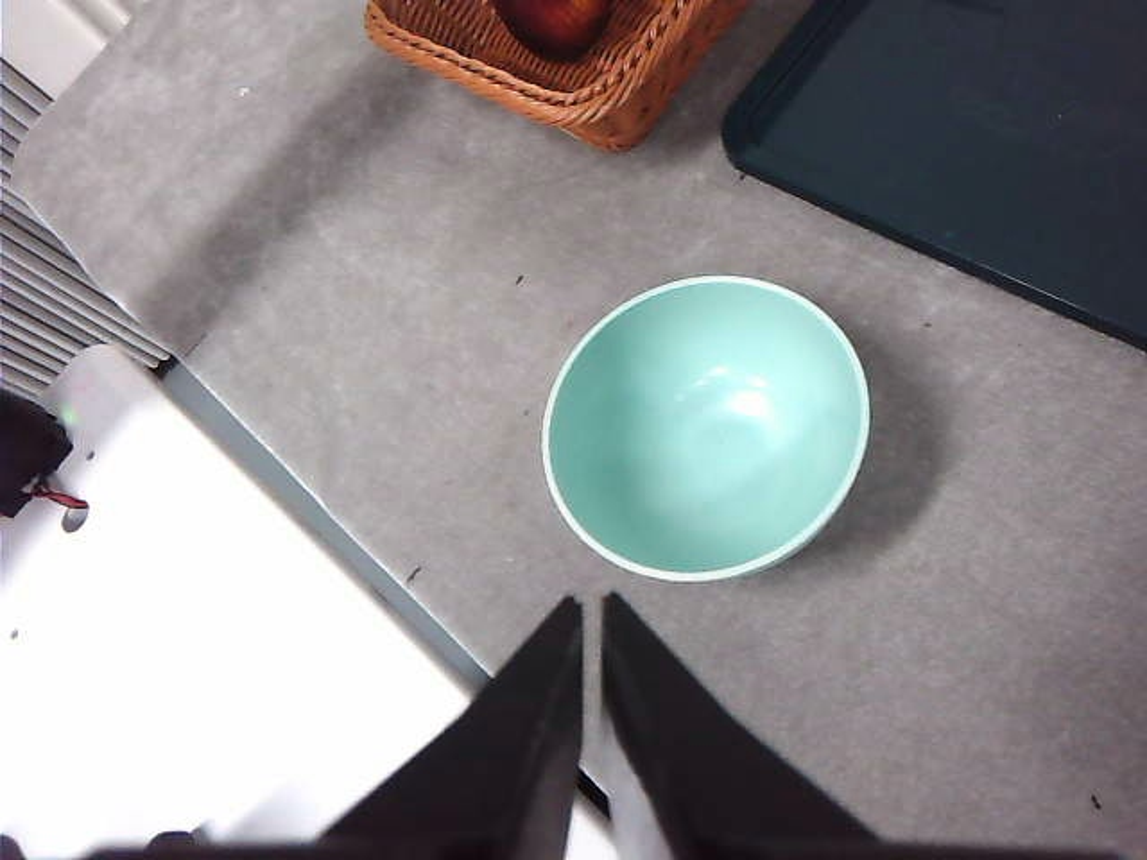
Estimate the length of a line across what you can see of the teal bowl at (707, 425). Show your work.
True size ≈ 12.5 cm
Edge pixels: (543, 429), (868, 429)
Size in pixels = 868 − 543 = 325 px
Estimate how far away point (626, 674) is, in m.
0.095
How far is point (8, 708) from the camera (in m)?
0.427
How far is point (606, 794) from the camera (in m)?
0.305
